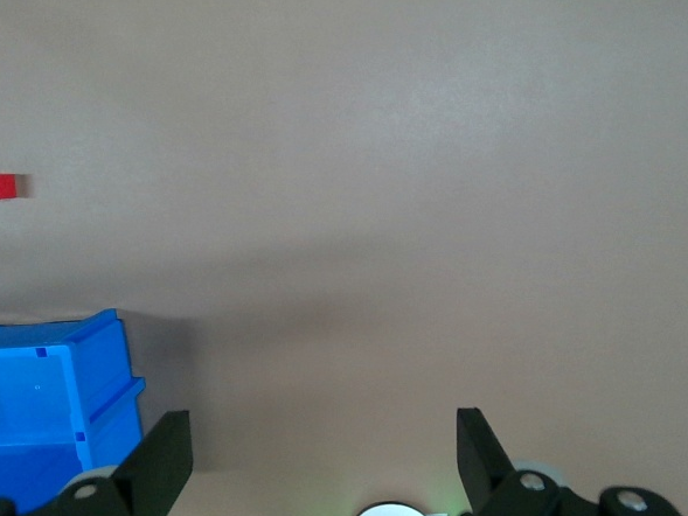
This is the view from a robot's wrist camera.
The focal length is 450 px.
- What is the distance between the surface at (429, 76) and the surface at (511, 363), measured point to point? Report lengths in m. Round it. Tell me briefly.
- Close to 0.43 m.
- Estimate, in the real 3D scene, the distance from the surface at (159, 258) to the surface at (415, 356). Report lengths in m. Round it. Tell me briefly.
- approx 0.41 m
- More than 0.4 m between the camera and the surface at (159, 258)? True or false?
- True
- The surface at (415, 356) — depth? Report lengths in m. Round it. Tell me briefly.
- About 0.68 m.
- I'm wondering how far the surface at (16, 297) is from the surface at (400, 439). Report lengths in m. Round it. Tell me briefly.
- My estimate is 0.64 m.
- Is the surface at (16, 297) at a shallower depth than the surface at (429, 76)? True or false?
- False
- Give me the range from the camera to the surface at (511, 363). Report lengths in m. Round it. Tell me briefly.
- I'd estimate 0.67 m.
